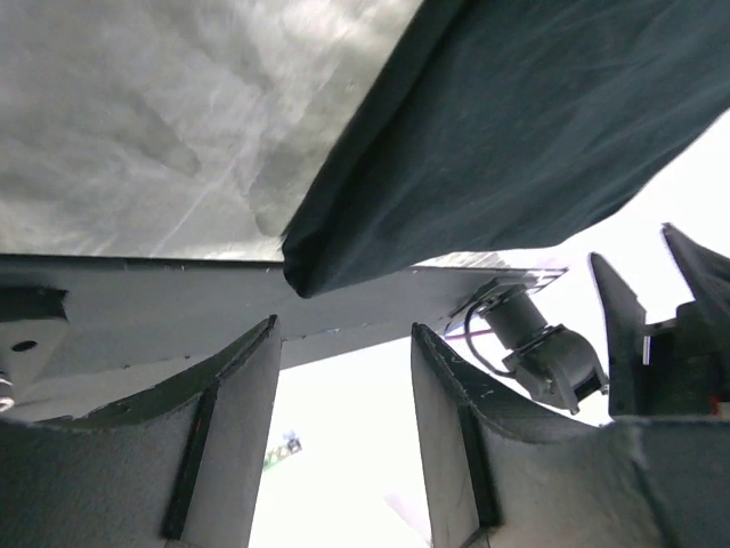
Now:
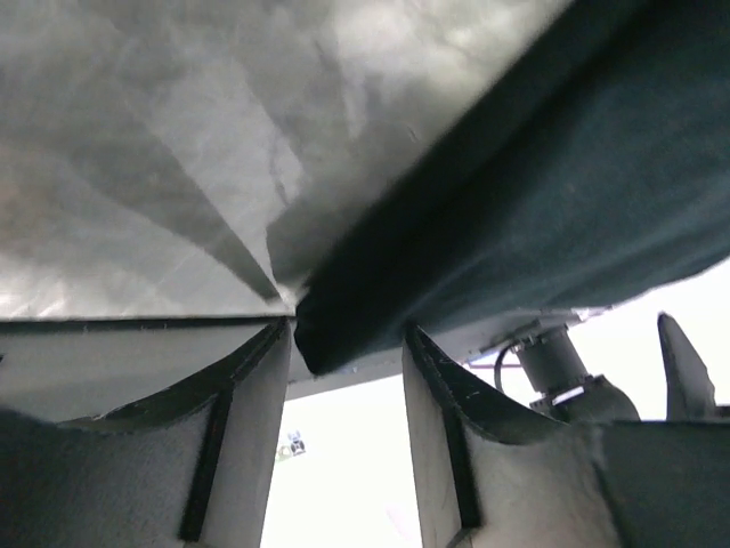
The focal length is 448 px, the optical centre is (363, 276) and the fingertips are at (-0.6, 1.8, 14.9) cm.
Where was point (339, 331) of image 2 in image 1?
[318, 262]
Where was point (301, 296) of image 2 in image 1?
[285, 238]
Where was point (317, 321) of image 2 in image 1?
[302, 256]
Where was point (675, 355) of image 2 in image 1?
[605, 287]
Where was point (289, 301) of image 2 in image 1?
[275, 246]
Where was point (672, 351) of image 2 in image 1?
[602, 283]
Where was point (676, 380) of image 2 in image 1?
[608, 307]
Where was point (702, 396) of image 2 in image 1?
[633, 318]
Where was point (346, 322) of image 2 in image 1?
[322, 253]
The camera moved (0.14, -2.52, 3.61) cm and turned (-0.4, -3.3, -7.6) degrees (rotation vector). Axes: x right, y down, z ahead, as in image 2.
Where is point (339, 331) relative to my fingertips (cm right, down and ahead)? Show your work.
In image 1: (318, 262)
Lens distortion: small
With the camera's turn undone = (318, 262) rotated by (0.4, 3.3, 7.6) degrees = (346, 255)
Disparity in y = 255 - 331 = -76 px
Pixels from centre = 255 - 276 = -21 px
Depth = (focal length × move down - pixels from centre × move ahead) / disparity = (448 × (-2.52) - (-21) × 3.61) / (-76) = (-1128.96 - (-75.81)) / (-76) = -1053.15 / (-76) = 13.9 cm
Right of the camera = (x - centre x) × depth / focal length = (339 - 363) × 13.9 / 448 = -0.7 cm
Down from the camera = (y - centre y) × depth / focal length = (331 - 276) × 13.9 / 448 = 1.7 cm
From the fingertips = (right, down, depth) - fingertips = (-0.7, 1.7, 13.9) - (-0.6, 1.8, 14.9) = (-0.1, -0.1, -1.0) cm
Between the fingers? yes
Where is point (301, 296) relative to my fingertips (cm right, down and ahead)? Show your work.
In image 1: (285, 238)
Lens distortion: small
With the camera's turn undone = (285, 238) rotated by (0.4, 3.3, 7.6) degrees = (317, 227)
Disparity in y = 227 - 296 = -69 px
Pixels from centre = 227 - 276 = -49 px
Depth = (focal length × move down - pixels from centre × move ahead) / disparity = (448 × (-2.52) - (-49) × 3.61) / (-69) = (-1128.96 - (-176.89)) / (-69) = -952.07 / (-69) = 13.8 cm
Right of the camera = (x - centre x) × depth / focal length = (301 - 363) × 13.8 / 448 = -1.9 cm
Down from the camera = (y - centre y) × depth / focal length = (296 - 276) × 13.8 / 448 = 0.6 cm
From the fingertips = (right, down, depth) - fingertips = (-1.9, 0.6, 13.8) - (-0.6, 1.8, 14.9) = (-1.3, -1.2, -1.1) cm
Between the fingers? maybe
